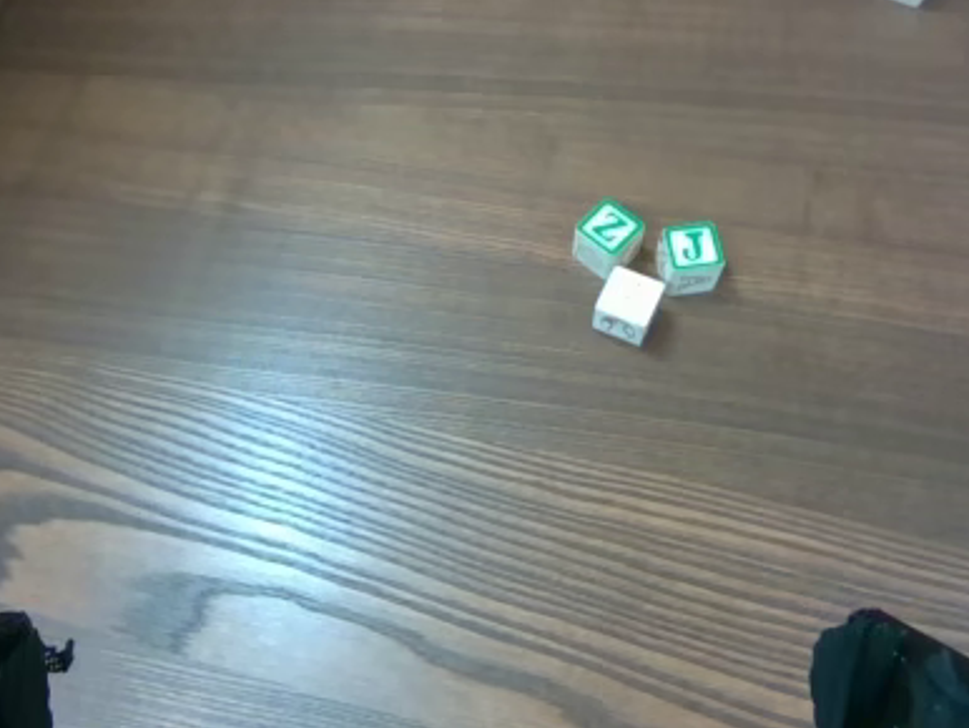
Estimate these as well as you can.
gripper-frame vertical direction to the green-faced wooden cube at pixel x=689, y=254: down
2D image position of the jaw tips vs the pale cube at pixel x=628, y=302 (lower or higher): lower
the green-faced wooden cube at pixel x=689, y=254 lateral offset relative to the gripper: 13.8 centimeters to the right
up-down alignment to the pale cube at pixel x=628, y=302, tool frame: 9.5 centimeters down
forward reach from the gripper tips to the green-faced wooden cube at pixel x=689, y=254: 37.4 centimeters
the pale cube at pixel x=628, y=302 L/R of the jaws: right
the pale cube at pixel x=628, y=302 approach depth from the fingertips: 35.4 centimeters
